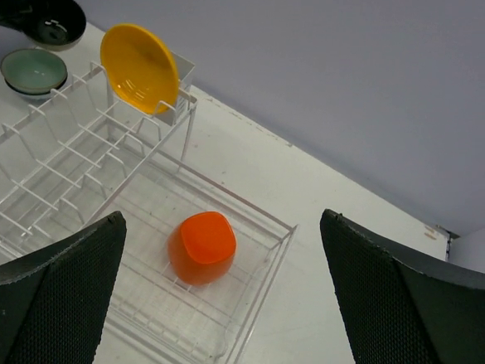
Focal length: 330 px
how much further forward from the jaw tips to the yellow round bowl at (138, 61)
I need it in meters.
0.334 m.
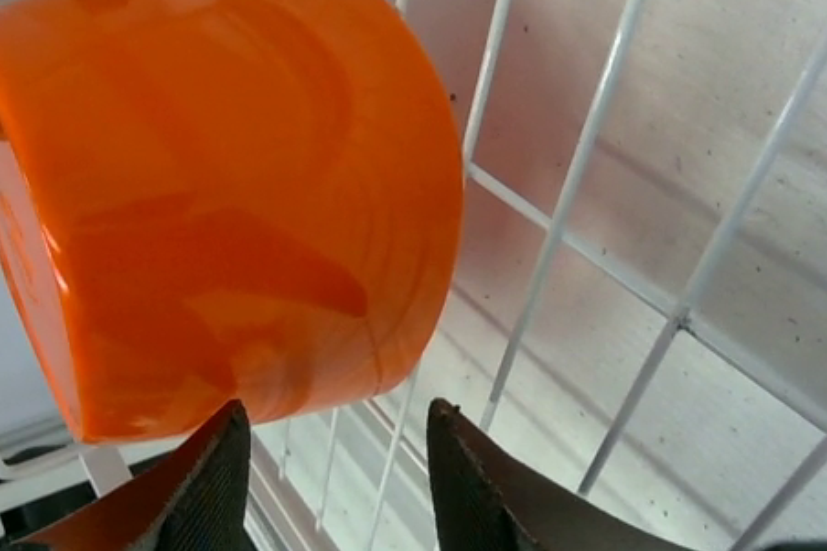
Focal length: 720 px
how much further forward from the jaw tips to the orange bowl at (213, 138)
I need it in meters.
0.021 m.
